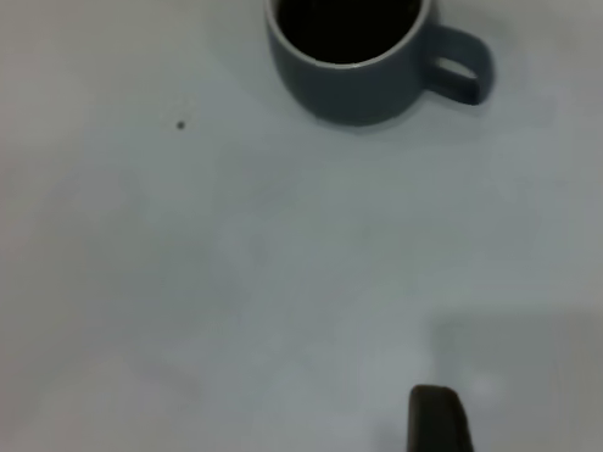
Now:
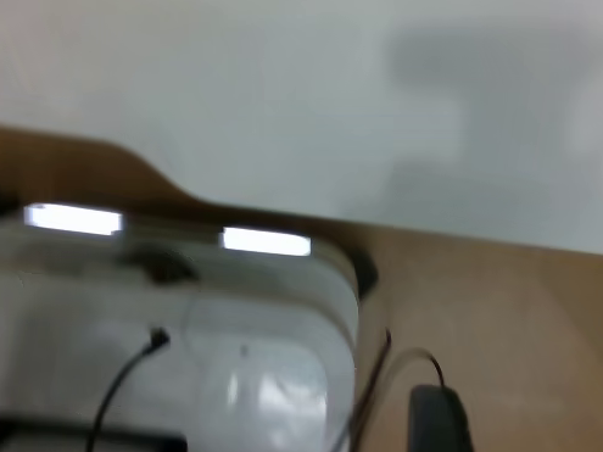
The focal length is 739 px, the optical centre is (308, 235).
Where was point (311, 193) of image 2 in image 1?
out of view
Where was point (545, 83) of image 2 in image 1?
out of view
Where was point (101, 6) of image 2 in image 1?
[133, 418]
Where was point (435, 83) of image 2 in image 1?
out of view
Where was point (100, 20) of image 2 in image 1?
[128, 429]
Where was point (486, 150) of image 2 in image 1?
out of view
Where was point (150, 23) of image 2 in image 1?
[171, 443]
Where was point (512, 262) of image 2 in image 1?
out of view
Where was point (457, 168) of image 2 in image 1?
out of view
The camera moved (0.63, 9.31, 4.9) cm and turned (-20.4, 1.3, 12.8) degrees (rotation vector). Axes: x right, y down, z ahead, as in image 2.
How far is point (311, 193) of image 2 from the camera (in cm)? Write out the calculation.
Same point in image 1: out of view, so can't triangulate
Estimated depth ~ 41.2 cm
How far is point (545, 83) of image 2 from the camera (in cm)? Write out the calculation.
Same point in image 1: out of view, so can't triangulate
Estimated depth ~ 38.9 cm
